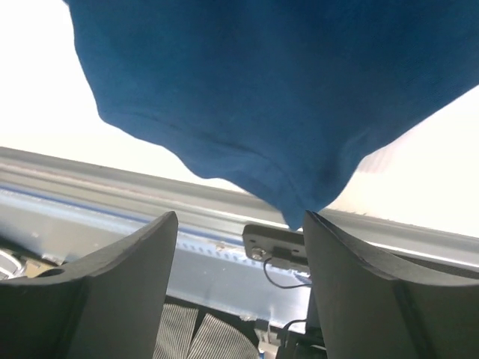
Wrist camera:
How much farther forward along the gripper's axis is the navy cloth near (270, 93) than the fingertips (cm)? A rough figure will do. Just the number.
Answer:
4
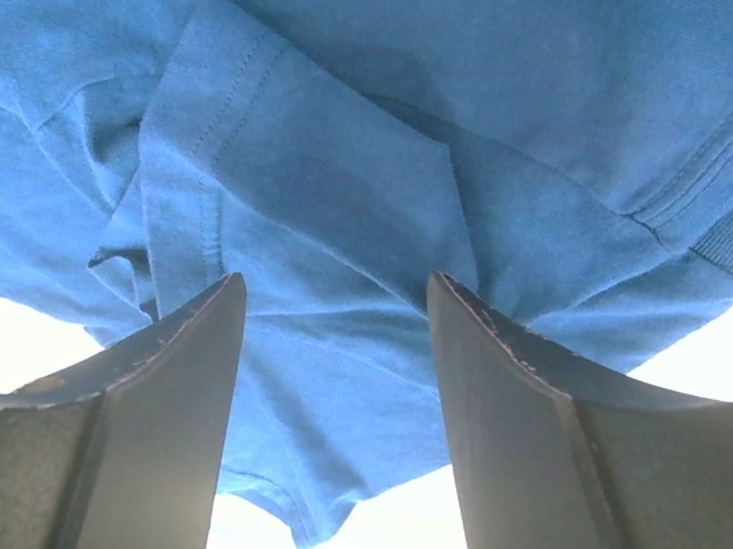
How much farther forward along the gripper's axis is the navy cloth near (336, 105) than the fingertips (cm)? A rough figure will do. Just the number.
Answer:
4
